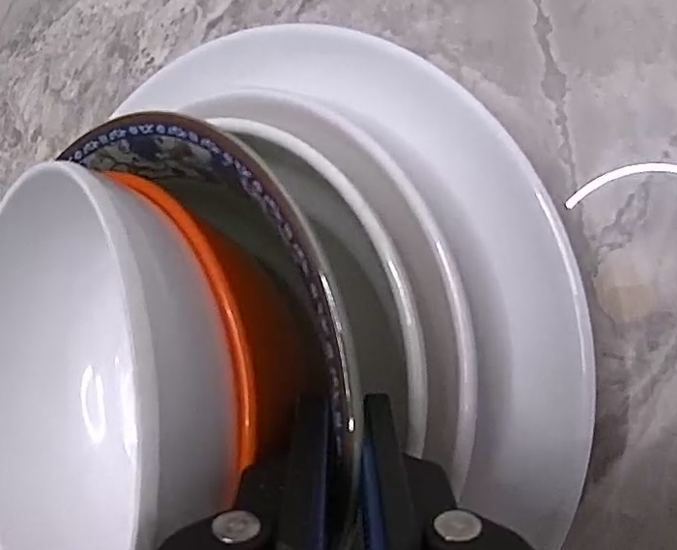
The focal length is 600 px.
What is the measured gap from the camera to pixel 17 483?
0.148 metres

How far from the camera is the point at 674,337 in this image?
129mm

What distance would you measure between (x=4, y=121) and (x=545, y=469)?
35.7cm

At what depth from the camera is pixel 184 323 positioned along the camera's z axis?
101 millimetres

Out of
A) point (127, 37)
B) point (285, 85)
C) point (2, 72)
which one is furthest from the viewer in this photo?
point (2, 72)

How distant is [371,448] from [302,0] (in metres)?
0.166

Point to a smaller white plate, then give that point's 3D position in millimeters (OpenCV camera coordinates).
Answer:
(427, 268), at (20, -1, 130)

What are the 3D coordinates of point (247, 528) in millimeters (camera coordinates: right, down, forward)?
(-13, 36, 78)

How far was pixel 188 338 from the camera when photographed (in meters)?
0.101

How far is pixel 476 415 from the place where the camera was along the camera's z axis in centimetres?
13.3

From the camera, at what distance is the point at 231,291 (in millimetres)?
112

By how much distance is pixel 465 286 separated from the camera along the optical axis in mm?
132

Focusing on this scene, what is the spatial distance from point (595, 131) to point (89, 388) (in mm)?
159

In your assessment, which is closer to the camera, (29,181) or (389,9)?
(29,181)

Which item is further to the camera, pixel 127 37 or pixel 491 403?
pixel 127 37

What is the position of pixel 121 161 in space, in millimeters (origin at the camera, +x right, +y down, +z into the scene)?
(-60, -31, 153)

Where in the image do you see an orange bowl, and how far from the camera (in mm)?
(254,325), 112 mm

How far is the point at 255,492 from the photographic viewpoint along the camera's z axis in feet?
0.294

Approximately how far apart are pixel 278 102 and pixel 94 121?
14.6 centimetres
